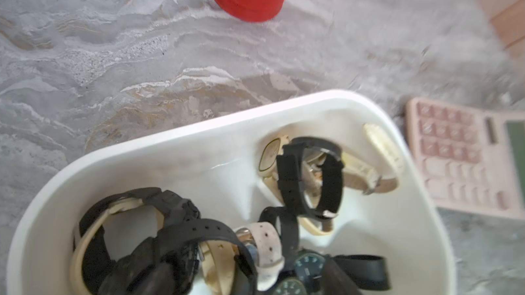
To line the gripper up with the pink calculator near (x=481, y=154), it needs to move 26.6 centimeters right.
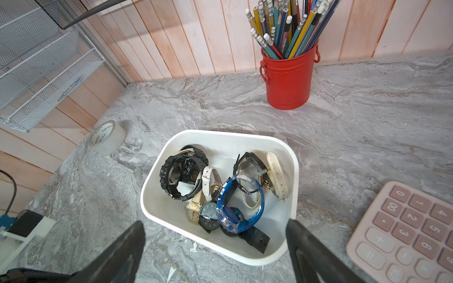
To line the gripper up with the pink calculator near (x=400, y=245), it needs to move 20.8 centimeters right.
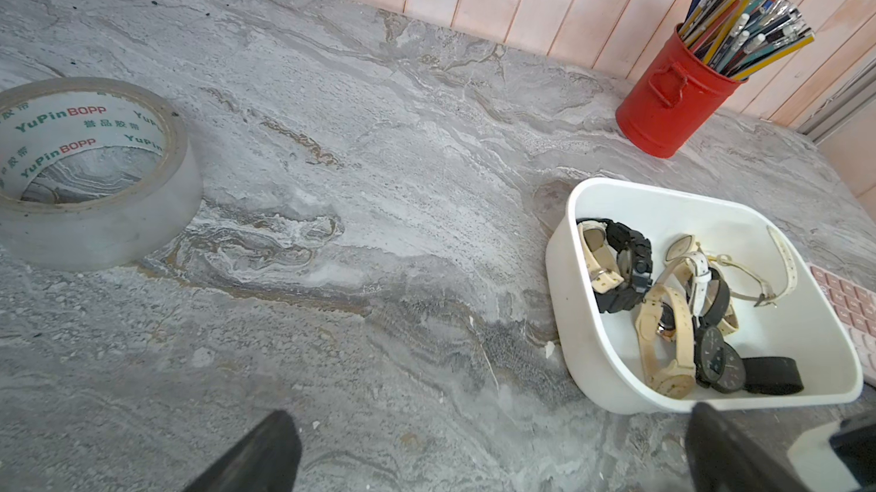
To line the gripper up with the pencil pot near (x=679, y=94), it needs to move 19.9 centimeters right.
